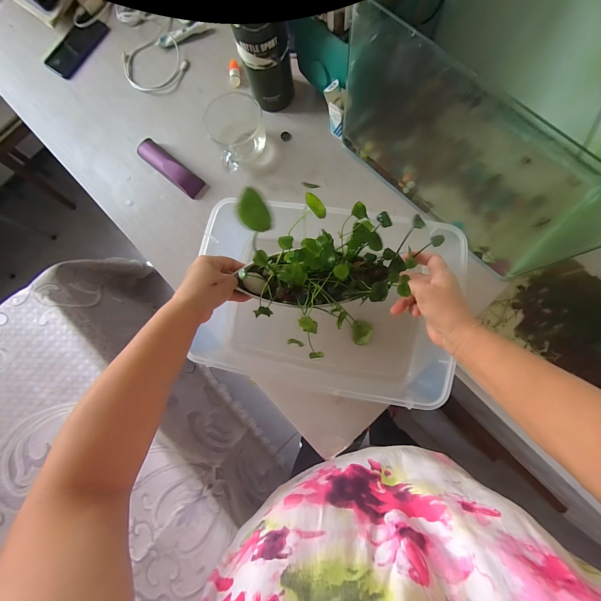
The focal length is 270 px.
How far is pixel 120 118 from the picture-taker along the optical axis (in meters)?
0.592

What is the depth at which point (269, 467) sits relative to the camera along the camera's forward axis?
1087mm

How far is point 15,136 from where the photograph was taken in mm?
1250

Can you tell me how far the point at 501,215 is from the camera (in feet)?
1.540

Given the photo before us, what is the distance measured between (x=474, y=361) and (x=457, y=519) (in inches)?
5.94

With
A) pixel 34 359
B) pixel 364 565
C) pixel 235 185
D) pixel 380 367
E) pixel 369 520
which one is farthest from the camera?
pixel 34 359

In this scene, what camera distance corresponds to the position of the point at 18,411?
2.813ft

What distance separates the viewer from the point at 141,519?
0.730 meters

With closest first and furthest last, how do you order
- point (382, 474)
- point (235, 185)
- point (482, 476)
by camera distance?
point (382, 474) < point (235, 185) < point (482, 476)

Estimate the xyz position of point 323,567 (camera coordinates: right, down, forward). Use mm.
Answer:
(16, 188, 193)

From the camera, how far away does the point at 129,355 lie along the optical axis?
276 millimetres

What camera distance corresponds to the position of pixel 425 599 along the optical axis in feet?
0.553

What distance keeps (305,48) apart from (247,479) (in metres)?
1.112

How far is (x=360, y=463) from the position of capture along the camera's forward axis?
0.298 m

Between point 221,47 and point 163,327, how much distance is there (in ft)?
2.140

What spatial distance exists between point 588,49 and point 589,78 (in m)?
0.038

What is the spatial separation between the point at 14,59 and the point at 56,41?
0.106 m

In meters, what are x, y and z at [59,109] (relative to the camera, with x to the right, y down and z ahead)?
(-0.543, -0.431, 0.617)

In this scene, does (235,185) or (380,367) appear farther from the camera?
(235,185)

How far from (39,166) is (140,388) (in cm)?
179.1

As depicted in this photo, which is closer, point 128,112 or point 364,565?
point 364,565

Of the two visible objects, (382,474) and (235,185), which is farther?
(235,185)

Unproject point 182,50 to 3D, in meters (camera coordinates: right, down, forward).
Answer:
(-0.256, -0.542, 0.595)
